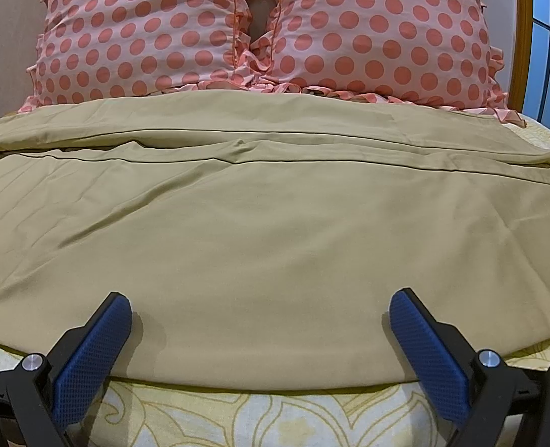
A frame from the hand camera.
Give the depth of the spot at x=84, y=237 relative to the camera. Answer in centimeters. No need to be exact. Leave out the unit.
15
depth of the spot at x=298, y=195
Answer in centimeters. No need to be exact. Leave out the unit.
19
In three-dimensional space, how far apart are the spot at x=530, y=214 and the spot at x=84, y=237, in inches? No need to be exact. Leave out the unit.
11
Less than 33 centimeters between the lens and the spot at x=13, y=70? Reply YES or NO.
NO
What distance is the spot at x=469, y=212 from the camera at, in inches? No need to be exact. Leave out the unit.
6
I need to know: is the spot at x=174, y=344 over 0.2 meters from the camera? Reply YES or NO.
NO
